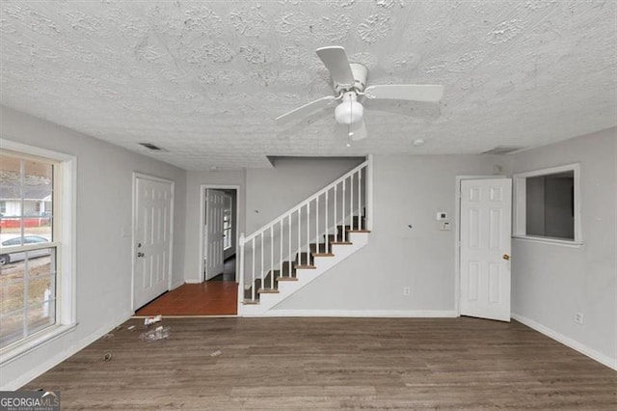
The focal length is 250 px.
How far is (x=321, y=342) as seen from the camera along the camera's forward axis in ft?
9.44

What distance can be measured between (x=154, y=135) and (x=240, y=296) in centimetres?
232

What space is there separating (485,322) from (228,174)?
4.82 meters

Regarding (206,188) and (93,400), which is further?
(206,188)

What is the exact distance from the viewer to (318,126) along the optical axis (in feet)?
8.02

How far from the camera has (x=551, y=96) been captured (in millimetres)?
1786

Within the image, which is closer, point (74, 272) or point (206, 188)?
point (74, 272)

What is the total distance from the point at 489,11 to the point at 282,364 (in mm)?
2920

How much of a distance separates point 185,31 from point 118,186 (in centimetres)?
285

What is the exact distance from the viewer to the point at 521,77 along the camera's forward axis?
152 cm

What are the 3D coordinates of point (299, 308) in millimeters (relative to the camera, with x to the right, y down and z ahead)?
(-129, 1449, 3590)

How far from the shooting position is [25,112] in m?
2.10

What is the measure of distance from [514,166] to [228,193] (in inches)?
236

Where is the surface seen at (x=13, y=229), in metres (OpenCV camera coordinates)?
(-2.46, 0.20, 2.12)

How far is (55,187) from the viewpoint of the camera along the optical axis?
251 centimetres

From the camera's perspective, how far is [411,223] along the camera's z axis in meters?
3.66

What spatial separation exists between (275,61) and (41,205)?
8.74 ft

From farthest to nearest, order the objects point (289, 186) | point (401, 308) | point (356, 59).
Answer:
point (289, 186) → point (401, 308) → point (356, 59)

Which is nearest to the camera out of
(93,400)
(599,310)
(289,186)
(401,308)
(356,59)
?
(356,59)

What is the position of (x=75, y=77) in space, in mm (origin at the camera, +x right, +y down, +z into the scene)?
(-1404, -770, 1533)

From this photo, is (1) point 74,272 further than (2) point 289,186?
No

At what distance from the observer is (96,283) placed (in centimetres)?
290

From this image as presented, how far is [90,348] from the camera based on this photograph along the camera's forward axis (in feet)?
8.89
